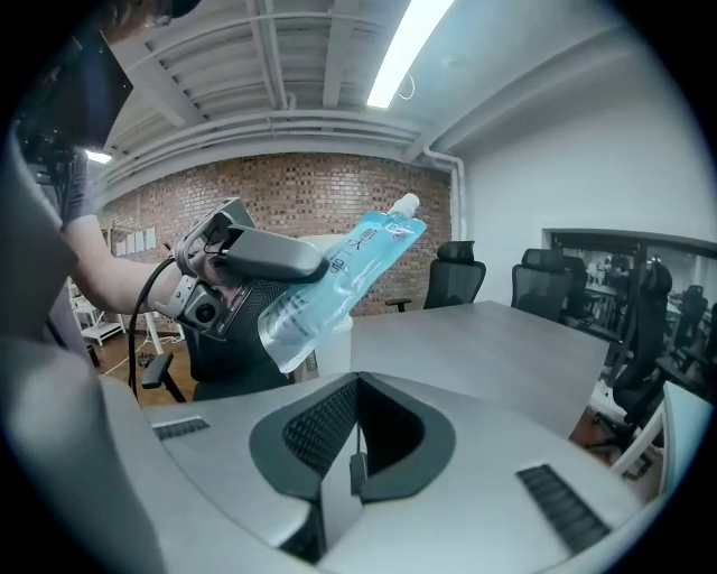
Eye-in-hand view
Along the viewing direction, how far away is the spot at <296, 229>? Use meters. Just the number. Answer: 1.879
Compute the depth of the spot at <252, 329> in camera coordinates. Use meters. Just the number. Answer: 0.137
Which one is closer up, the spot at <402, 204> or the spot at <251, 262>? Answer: spot at <251, 262>
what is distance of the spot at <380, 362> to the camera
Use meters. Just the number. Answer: 0.463
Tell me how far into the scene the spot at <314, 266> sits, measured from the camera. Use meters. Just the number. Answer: 0.103
